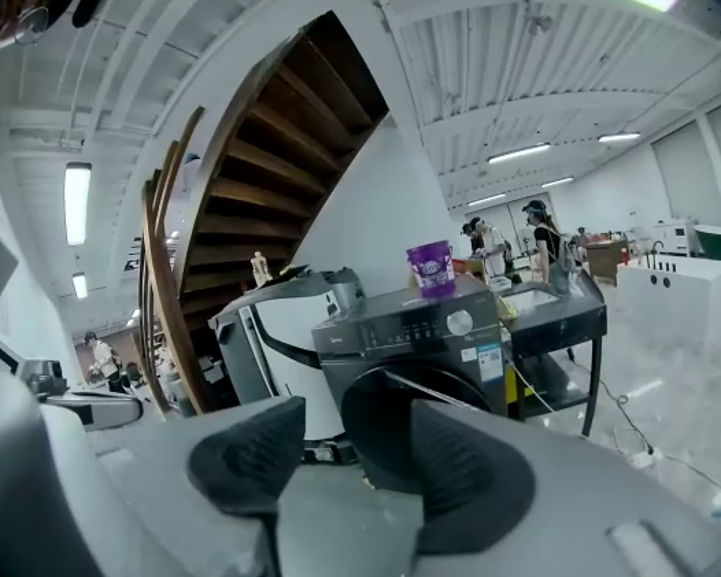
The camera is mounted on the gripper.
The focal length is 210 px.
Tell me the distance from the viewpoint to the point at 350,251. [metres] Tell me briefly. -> Seen from the camera, the point at 350,251 lies at a depth of 2.052 m.
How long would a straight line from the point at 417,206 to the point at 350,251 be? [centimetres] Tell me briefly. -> The straight-line distance between the point at 417,206 and the point at 350,251 is 78.0 cm.
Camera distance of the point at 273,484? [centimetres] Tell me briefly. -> The point at 273,484 is at a depth of 5.7 cm.
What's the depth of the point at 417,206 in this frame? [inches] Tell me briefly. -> The point at 417,206 is at a depth of 73.3 in.
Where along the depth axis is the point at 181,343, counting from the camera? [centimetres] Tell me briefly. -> Looking through the camera, the point at 181,343 is about 126.5 cm away.
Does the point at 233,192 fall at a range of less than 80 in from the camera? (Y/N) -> Y
